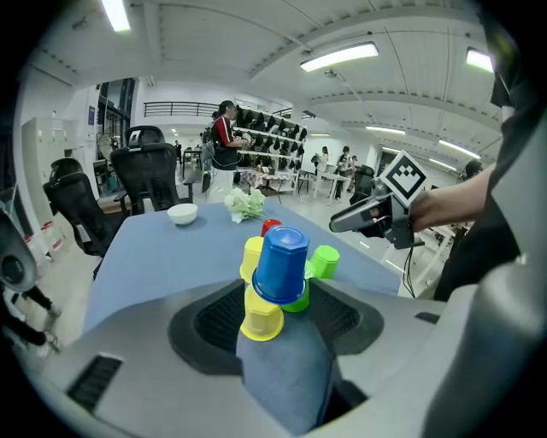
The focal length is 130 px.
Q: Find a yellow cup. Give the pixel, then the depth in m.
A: (262,314), 0.13 m
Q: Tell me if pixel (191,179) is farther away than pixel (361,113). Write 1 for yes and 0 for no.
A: 0
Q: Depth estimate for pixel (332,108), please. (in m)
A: It's 3.01 m away.
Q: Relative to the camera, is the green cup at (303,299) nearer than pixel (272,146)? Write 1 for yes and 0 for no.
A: 1
